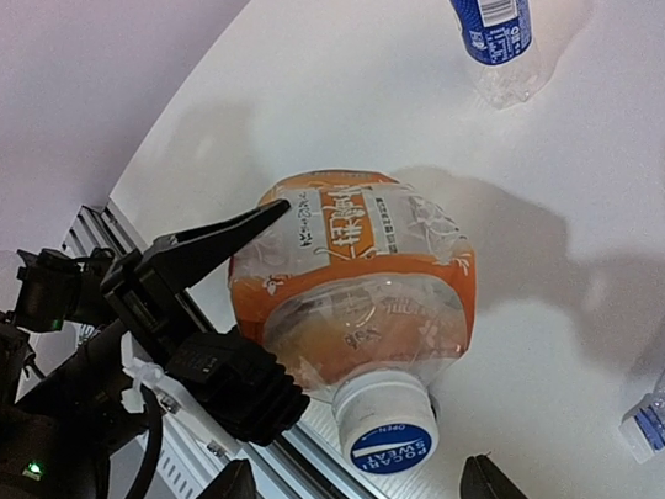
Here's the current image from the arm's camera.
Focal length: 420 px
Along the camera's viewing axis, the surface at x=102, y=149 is 59 cm out.
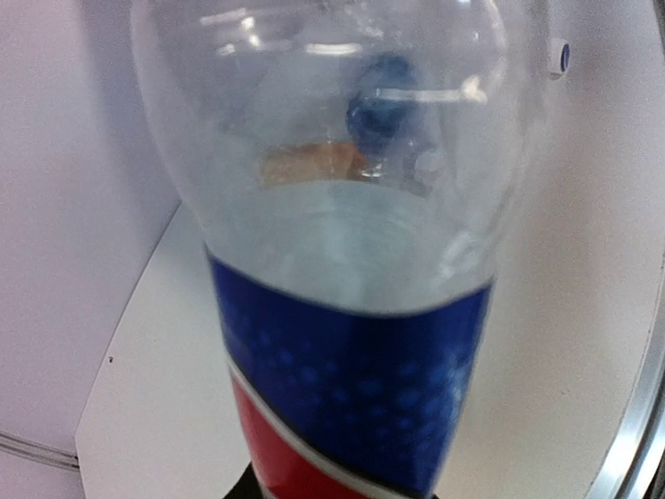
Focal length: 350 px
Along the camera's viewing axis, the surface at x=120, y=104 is 53 cm out.
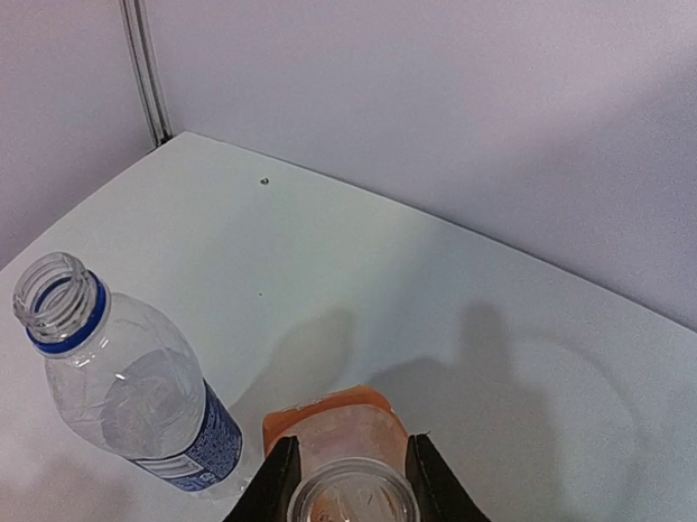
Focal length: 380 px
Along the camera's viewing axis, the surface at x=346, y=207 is 47 cm out.
